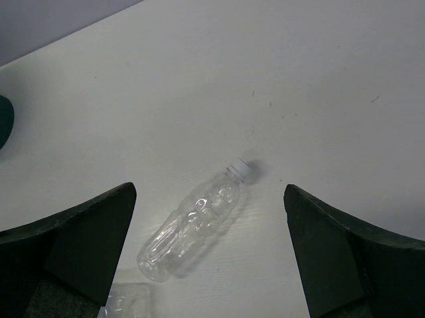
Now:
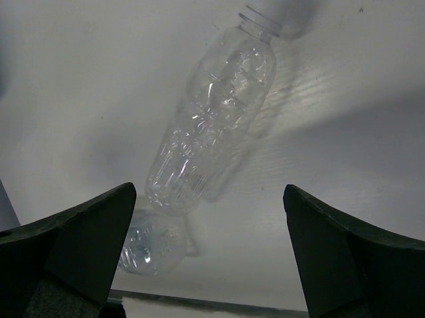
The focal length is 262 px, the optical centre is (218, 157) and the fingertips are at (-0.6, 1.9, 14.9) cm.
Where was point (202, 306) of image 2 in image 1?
out of view
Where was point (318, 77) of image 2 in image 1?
[260, 206]
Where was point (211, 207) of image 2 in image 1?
[177, 282]
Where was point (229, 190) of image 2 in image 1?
[194, 269]
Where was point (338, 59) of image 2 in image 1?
[270, 199]
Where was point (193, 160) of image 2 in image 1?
[180, 240]
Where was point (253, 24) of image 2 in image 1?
[232, 174]
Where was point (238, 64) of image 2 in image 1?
[218, 191]
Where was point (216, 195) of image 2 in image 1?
[183, 272]
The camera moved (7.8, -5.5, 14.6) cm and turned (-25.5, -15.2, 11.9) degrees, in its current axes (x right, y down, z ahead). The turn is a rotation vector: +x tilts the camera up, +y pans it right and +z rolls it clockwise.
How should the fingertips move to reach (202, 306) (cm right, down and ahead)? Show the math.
Match in image 1: out of view, so can't triangulate
Depth ≈ 34.4 cm
Right of the camera ≈ -2.2 cm
Down from the camera ≈ 19.9 cm
From the fingertips = (right, down, depth) - fingertips = (-2.2, 19.9, 34.4) - (-0.6, 1.9, 14.9) = (-1.6, 18.0, 19.5) cm
Would closing now pinch that exact spot? no
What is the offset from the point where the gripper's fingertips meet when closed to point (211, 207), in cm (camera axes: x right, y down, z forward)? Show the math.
Match in image 1: (177, 282)
Lens distortion: small
Without the rotation = (177, 282) rotated by (25.5, 15.2, -11.9) degrees = (261, 156)
Shift in y = 156 - 207 = -51 px
Pixels from centre = 156 - 157 = -1 px
Depth = (focal length × move down - pixels from centre × move ahead) / shift = (262 × (-5.5) - (-1) × 14.6) / (-51) = (-1441 - (-14.6)) / (-51) = -1426.4 / (-51) = 28.0 cm
Right of the camera = (x - centre x) × depth / focal length = (211 - 218) × 28.0 / 262 = -0.7 cm
Down from the camera = (y - centre y) × depth / focal length = (207 - 157) × 28.0 / 262 = 5.3 cm
From the fingertips = (right, down, depth) - fingertips = (-0.7, 5.3, 28.0) - (-0.6, 1.9, 14.9) = (-0.1, 3.4, 13.1) cm
Would closing now pinch that exact spot? no
